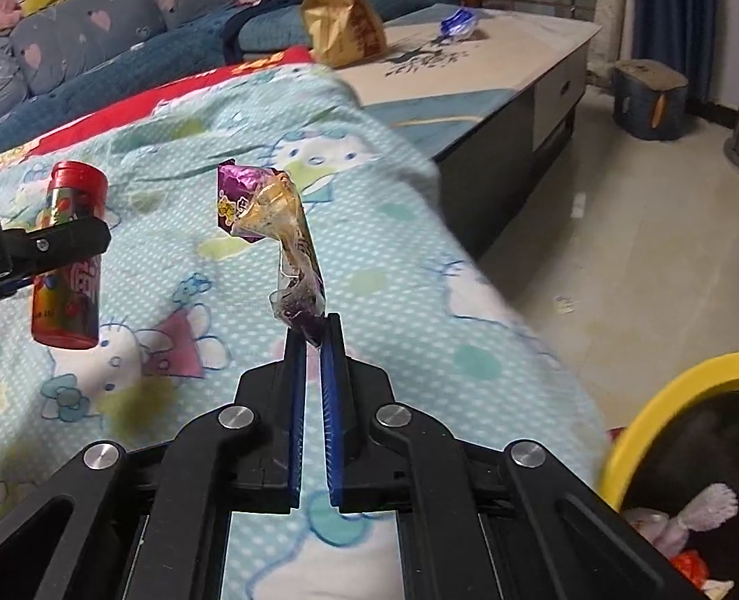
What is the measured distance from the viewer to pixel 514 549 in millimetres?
63

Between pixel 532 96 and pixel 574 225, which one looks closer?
pixel 532 96

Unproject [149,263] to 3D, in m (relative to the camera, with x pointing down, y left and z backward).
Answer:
(-0.022, 0.147, -0.261)

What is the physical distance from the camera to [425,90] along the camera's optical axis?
0.770 m

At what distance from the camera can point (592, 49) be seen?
1458mm

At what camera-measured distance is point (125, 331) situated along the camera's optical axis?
8.84 inches

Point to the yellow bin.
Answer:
(725, 382)

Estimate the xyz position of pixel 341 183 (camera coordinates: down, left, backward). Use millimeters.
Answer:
(-79, 18, -286)

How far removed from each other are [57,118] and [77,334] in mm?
1955

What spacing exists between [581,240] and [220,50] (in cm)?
188.8

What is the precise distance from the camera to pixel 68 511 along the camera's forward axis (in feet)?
0.182

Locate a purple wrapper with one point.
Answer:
(270, 221)

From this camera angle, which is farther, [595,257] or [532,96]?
[595,257]

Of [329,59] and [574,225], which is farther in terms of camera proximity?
[574,225]

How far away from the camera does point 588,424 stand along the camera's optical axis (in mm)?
196

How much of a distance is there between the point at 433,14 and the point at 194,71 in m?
1.201

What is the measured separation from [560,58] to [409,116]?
0.516m

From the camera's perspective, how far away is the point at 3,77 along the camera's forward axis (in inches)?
58.07

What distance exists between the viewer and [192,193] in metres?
0.314
